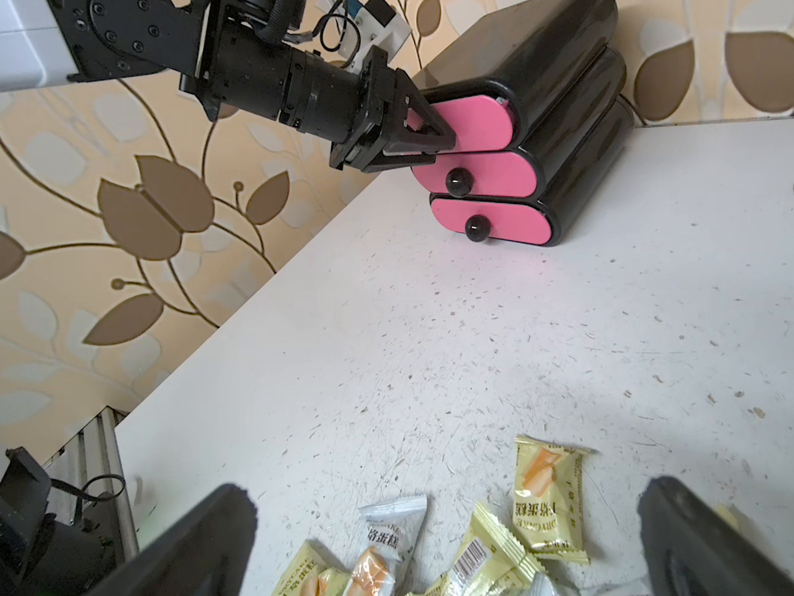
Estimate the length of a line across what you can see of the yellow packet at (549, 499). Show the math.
Real span ≈ 4.3 cm
Edges: (514, 498), (582, 500)
Apparent span = √((582 - 514)² + (500 - 498)²) = 68 px
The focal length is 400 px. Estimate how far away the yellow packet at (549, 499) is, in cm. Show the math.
Depth = focal length × real span / apparent span = 400 × 4.3 / 68 = 25.3 cm
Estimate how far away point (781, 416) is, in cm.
25.0
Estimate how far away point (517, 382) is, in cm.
35.0
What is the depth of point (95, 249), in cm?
60.0
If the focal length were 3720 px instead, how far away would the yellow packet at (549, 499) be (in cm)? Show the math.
Depth = focal length × real span / apparent span = 3720 × 4.3 / 68 = 235.2 cm
